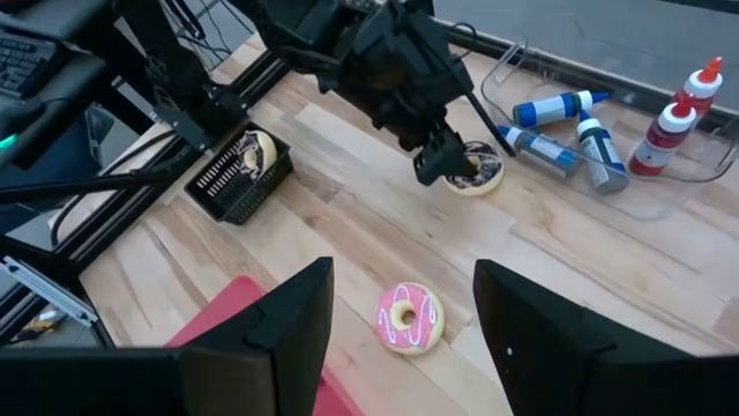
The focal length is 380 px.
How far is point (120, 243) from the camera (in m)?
0.657
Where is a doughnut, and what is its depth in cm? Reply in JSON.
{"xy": [409, 316], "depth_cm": 44.4}
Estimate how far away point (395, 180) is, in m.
0.557
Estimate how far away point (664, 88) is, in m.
0.492
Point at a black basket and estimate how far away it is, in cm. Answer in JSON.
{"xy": [224, 191], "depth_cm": 63.5}
